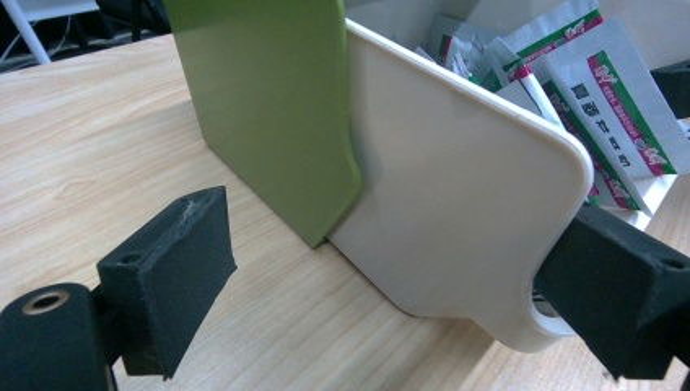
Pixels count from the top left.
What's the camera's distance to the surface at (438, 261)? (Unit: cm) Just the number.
11.2
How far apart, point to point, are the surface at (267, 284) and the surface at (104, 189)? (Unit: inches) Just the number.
4.8
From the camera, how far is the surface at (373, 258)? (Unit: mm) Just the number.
157
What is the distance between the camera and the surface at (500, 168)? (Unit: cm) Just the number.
8.0
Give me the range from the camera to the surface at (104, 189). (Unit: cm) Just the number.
20.9
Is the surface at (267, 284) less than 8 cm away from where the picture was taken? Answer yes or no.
no
